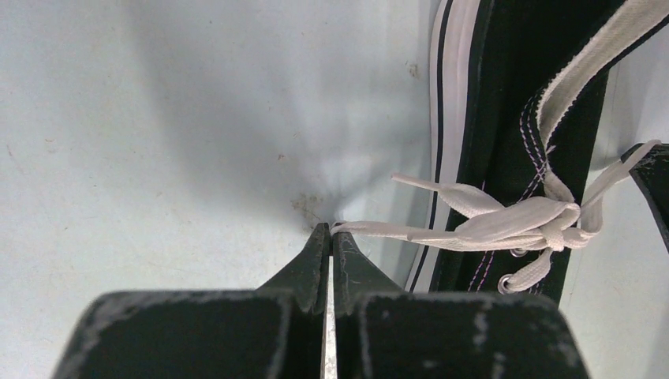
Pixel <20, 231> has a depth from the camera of 11.8 cm.
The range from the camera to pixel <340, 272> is 9.1 cm.
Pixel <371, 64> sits 13.1 cm from the camera.
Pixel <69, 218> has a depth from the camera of 12.1 cm.
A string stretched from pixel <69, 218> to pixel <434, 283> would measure 14.6 cm.
